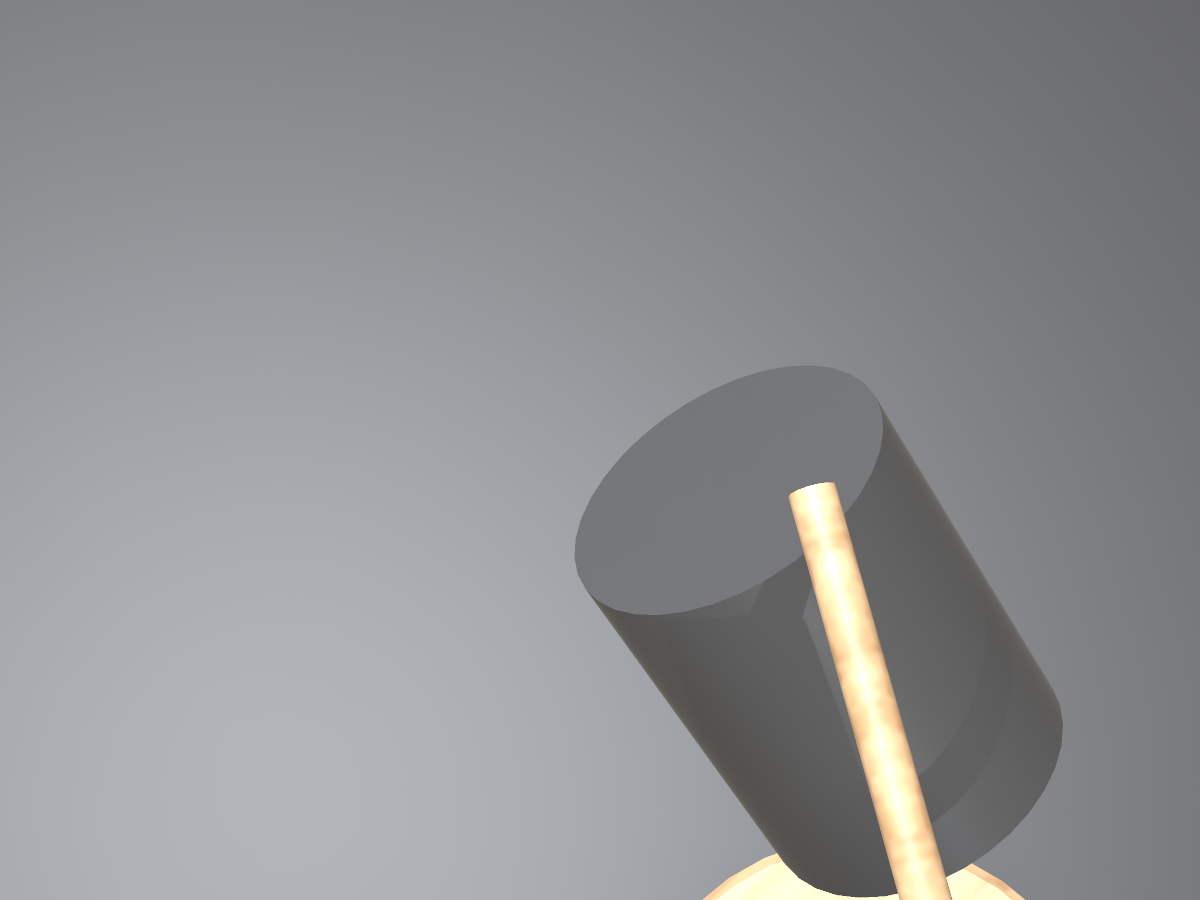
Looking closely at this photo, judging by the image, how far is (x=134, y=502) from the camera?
2.610 feet

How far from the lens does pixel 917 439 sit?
2.609 ft

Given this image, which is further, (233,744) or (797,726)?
(233,744)

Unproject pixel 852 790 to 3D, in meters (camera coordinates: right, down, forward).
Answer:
(0.055, 0.074, 0.579)

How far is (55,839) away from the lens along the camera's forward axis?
2.507 feet

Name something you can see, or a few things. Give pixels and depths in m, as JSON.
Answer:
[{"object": "mug", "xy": [761, 642], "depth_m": 0.554}]

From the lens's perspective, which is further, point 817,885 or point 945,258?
point 945,258

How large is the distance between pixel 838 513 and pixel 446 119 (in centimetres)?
33.5

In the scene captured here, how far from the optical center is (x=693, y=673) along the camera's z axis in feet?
1.854

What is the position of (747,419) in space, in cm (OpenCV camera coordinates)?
(3.3, -0.7, 59.1)

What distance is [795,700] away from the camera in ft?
1.848

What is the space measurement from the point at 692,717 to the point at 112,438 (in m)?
0.284

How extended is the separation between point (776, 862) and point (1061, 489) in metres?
0.143

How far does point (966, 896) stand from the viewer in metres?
0.738

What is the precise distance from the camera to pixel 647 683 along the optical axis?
2.539 ft

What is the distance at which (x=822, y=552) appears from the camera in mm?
531

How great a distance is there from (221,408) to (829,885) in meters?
0.282

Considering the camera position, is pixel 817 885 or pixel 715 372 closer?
pixel 817 885
